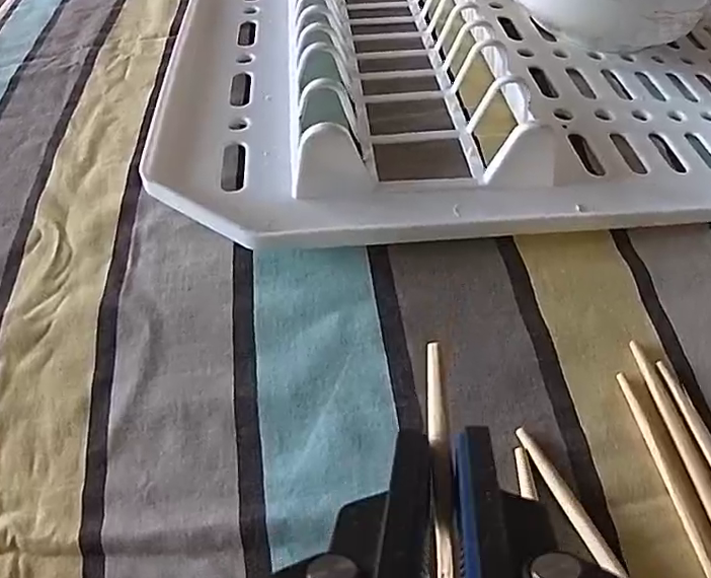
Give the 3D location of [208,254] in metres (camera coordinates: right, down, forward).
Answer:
(-0.058, -0.013, 0.238)

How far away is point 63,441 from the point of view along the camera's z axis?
0.615 feet

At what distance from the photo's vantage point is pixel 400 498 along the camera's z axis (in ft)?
0.318

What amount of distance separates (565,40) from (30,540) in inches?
14.56

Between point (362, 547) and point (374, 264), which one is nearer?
point (362, 547)

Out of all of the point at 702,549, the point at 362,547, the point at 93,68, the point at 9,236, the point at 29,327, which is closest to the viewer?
the point at 362,547

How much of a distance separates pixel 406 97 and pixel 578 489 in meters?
0.198

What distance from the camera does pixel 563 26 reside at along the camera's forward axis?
316 millimetres

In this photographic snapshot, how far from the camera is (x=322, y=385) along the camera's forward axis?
7.93 inches

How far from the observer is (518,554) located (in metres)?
0.081

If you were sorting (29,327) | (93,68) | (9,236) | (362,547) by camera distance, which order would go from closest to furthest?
(362,547) → (29,327) → (9,236) → (93,68)

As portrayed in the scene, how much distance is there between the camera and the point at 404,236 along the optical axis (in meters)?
0.226

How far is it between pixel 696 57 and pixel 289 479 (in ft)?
1.160

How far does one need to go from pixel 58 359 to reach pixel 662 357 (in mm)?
219

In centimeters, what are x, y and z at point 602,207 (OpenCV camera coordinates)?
(10.0, -3.4, 23.9)

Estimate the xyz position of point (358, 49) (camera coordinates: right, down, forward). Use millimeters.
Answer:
(-1, -132, 327)

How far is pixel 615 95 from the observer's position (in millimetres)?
304

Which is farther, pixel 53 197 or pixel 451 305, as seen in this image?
pixel 53 197

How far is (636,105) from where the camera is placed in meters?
0.298

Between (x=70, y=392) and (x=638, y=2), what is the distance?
0.315 metres

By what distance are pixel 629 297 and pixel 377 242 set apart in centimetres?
9.9

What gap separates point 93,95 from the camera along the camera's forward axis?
1.024 ft

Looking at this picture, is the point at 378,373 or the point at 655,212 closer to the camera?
the point at 378,373
